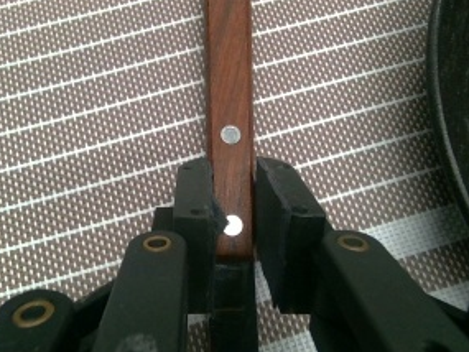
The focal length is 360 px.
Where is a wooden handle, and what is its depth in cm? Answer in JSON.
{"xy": [222, 140], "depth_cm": 9.5}
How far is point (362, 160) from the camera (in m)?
0.114
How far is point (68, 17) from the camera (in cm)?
13.0
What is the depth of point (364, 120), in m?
0.118
